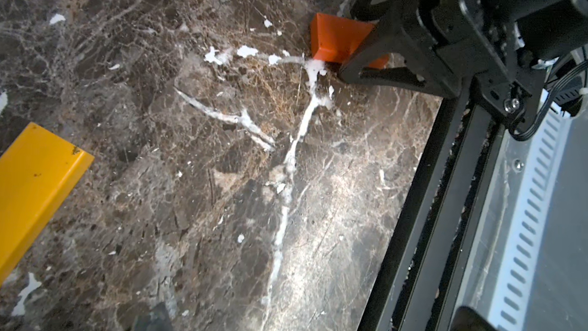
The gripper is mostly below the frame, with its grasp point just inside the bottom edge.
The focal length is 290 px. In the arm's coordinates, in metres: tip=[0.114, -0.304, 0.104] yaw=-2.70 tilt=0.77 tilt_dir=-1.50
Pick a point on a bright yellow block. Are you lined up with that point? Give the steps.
Bright yellow block: pixel (43, 157)
Where the gripper would land, going straight down: (256, 278)
Offset right in the picture ≈ -0.112 m
Offset up in the picture ≈ 0.061 m
Picture right, in the arm's axes = (cos(yaw), sin(yaw)) = (cos(-2.70), sin(-2.70)) = (-0.904, -0.427)
Picture up, in the arm's axes = (-sin(yaw), cos(yaw)) = (0.427, -0.904)
Move = offset right × picture right + offset up × picture up = -0.112 × (-0.904, -0.427) + 0.061 × (0.427, -0.904) = (0.127, -0.007) m
Goal = tip + move = (0.114, -0.304) + (0.127, -0.007) = (0.241, -0.311) m
Distance to move = √(0.127² + (-0.007)²) = 0.127 m
Lined up (within 0.02 m)? 0.127 ≥ 0.02, so no
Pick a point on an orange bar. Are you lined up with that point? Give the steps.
Orange bar: pixel (338, 33)
Where the gripper would land, going straight down: (256, 278)
Offset right in the picture ≈ 0.052 m
Offset up in the picture ≈ 0.162 m
Picture right, in the arm's axes = (cos(yaw), sin(yaw)) = (cos(-2.70), sin(-2.70)) = (-0.904, -0.427)
Picture up, in the arm's axes = (-sin(yaw), cos(yaw)) = (0.427, -0.904)
Move = offset right × picture right + offset up × picture up = 0.052 × (-0.904, -0.427) + 0.162 × (0.427, -0.904) = (0.022, -0.169) m
Goal = tip + move = (0.114, -0.304) + (0.022, -0.169) = (0.136, -0.473) m
Distance to move = √(0.022² + (-0.169)²) = 0.170 m
Lined up (within 0.02 m)? 0.170 ≥ 0.02, so no
